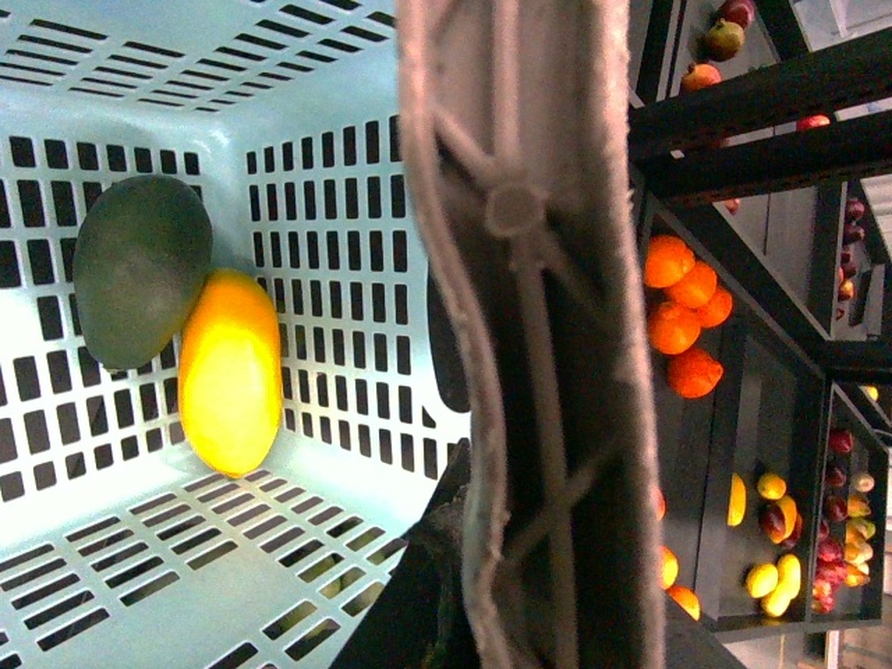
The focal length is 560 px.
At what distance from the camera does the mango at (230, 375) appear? around 11.4 in
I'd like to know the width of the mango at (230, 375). around 2.0 in
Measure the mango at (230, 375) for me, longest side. around 4.6 in
